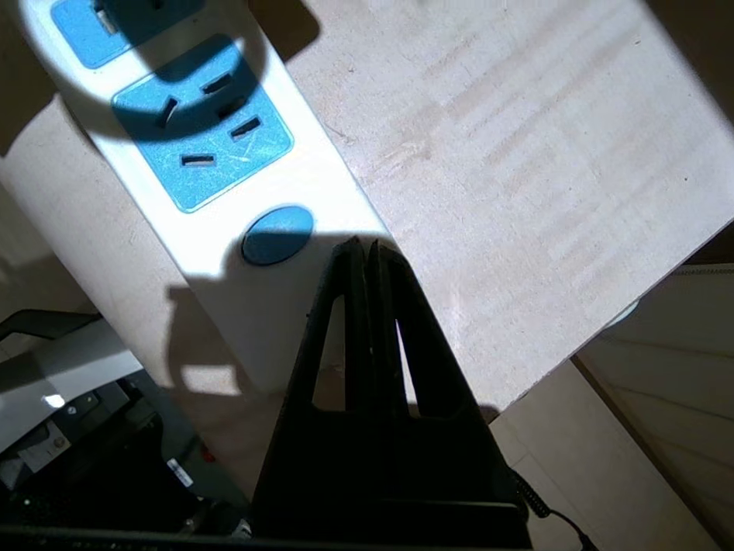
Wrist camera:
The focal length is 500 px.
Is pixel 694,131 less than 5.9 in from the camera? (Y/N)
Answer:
N
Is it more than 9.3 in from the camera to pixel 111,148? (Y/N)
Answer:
N
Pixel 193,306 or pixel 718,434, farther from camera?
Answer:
pixel 718,434
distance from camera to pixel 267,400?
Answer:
That's 6.2 in.
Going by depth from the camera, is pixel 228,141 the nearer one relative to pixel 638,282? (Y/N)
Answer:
Y
